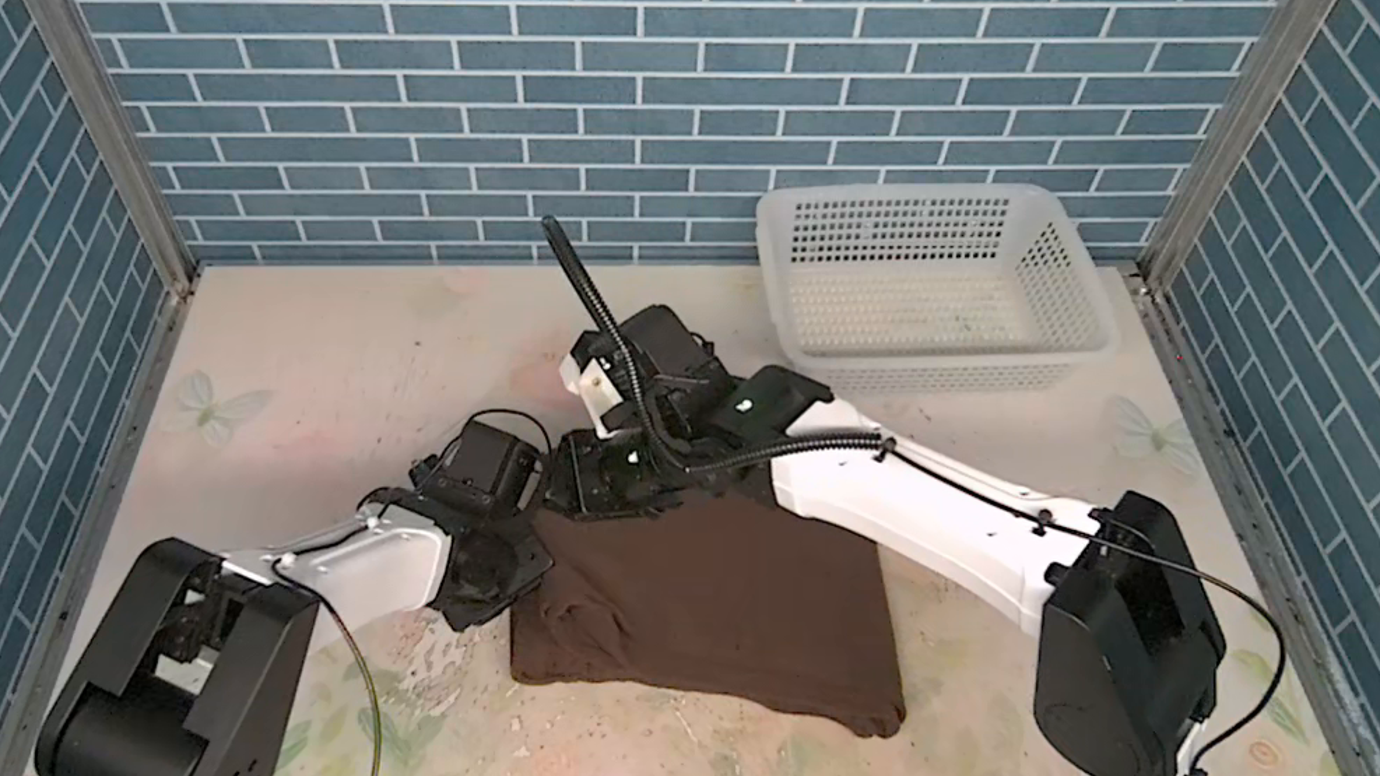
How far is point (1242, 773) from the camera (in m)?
0.872
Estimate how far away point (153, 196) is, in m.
1.164
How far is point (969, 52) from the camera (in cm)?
104.5
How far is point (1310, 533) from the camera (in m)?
1.014
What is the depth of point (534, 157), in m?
1.150
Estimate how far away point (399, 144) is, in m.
1.136
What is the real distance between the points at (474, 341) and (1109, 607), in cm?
80.1
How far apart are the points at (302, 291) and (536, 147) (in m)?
0.335
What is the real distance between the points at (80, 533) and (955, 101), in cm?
102.0
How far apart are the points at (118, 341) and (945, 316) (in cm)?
93.7
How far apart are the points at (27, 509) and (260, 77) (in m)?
0.482
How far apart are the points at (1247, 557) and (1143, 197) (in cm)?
42.7
